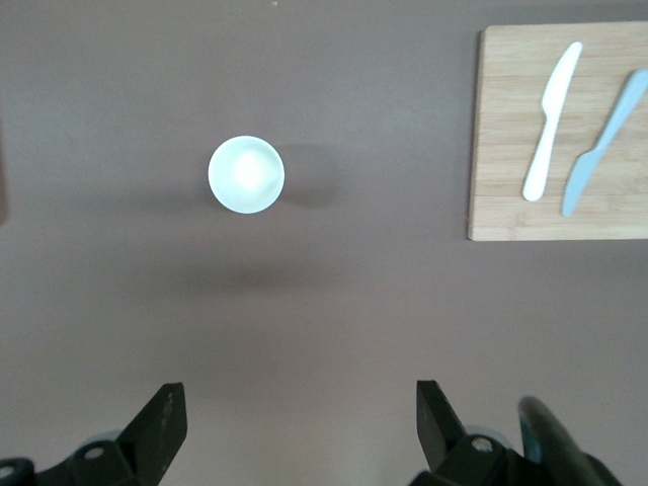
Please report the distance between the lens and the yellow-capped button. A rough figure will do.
I don't see a yellow-capped button.
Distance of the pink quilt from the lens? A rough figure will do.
I don't see a pink quilt.
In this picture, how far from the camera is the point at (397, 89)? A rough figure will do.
Roughly 17in.
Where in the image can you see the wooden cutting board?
(557, 132)
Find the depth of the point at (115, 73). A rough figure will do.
Roughly 17in.
